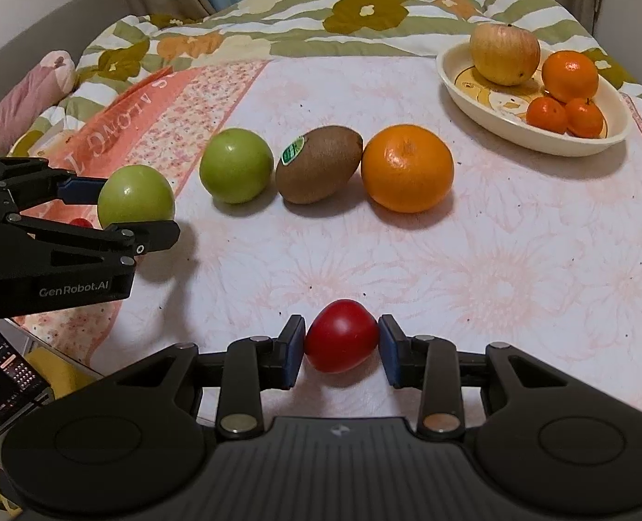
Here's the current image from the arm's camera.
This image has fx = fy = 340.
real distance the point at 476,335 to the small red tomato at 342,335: 79 mm
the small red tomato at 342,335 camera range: 138 mm
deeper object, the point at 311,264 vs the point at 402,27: The point at 402,27
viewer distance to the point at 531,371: 73 mm
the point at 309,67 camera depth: 357 mm
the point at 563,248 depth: 182 mm
